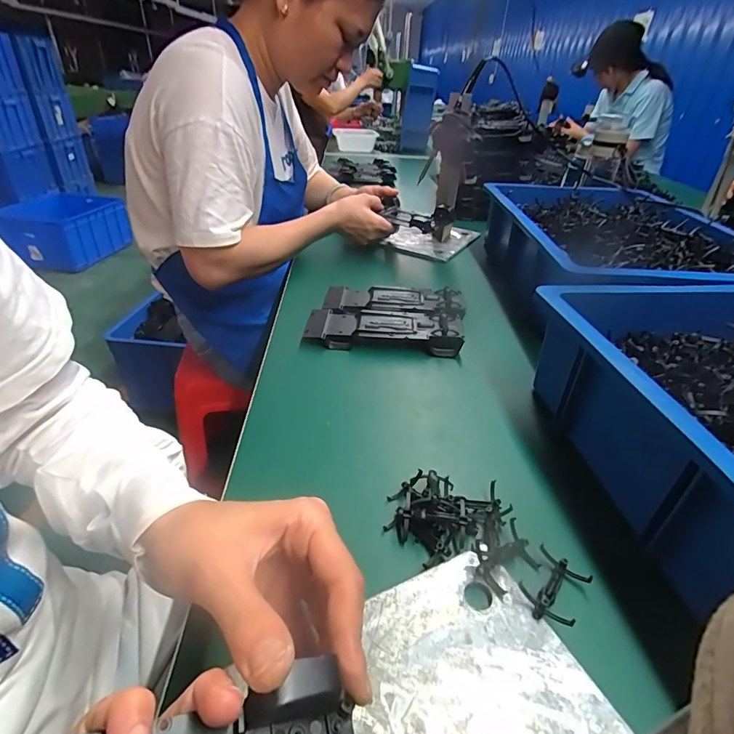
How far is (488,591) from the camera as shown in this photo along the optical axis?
0.28 m

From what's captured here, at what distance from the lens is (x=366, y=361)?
0.51 m

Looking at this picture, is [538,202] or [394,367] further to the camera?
[538,202]

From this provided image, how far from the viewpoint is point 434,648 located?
246mm

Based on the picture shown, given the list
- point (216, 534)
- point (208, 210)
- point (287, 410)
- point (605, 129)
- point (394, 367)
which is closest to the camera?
point (216, 534)

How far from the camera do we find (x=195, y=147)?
582mm

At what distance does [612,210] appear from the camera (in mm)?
755

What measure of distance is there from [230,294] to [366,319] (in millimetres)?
330

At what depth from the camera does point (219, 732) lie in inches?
6.03

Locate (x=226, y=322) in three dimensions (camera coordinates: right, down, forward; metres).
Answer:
(-0.257, -0.082, 0.774)

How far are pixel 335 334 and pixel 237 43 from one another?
0.52 meters

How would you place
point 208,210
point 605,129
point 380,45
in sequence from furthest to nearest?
point 380,45, point 605,129, point 208,210

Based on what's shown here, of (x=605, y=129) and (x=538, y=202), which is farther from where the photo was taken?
(x=605, y=129)

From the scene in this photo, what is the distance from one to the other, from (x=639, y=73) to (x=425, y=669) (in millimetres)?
2872

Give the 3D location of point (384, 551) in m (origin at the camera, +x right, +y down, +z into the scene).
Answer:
(0.013, 0.132, 0.302)

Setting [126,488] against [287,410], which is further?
[287,410]

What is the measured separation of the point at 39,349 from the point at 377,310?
1.229 feet

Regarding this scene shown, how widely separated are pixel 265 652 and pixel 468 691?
140 millimetres

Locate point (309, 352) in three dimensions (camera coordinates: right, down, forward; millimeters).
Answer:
(-71, -18, 520)

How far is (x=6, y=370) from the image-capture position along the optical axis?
27.7 centimetres

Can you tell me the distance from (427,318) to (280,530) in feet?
1.26

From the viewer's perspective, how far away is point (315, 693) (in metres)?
0.16

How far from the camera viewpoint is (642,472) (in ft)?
0.99
